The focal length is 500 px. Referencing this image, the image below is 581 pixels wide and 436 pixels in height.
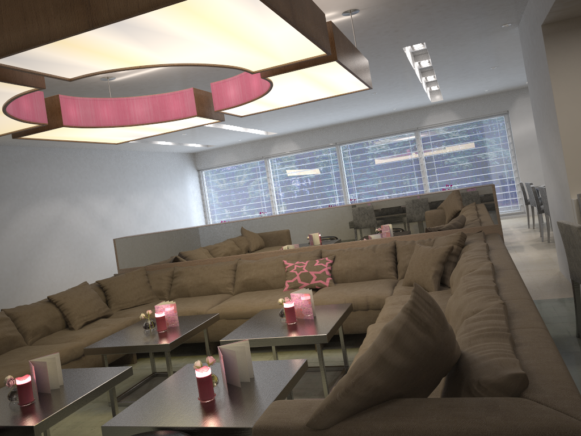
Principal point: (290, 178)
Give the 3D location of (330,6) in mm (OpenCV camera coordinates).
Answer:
(293, -1259, 3674)

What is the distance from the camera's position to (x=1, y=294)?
6799 mm

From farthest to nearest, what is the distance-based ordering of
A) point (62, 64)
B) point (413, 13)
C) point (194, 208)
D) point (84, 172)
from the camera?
1. point (194, 208)
2. point (84, 172)
3. point (413, 13)
4. point (62, 64)

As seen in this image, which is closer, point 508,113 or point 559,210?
point 559,210

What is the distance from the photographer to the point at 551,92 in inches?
155

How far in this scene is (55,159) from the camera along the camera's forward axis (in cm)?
807

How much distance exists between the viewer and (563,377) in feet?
4.26

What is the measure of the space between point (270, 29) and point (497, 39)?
419cm

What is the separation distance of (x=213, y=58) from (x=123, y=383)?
8.56ft

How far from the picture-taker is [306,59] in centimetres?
271

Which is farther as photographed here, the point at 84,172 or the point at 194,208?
the point at 194,208

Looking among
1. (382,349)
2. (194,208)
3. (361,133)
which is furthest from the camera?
(194,208)

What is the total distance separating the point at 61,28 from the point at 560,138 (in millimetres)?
3596

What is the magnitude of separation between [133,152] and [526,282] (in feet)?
25.1

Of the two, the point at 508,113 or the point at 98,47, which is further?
the point at 508,113

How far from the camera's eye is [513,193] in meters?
10.1

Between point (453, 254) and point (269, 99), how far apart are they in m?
1.72

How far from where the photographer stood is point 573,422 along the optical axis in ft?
3.56

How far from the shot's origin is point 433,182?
10475mm

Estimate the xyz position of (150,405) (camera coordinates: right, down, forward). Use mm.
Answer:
(-588, 955, 2110)

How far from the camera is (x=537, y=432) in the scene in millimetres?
1083

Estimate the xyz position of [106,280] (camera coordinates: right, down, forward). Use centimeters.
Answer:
(-168, 93, 459)

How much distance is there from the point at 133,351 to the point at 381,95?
5.99 m
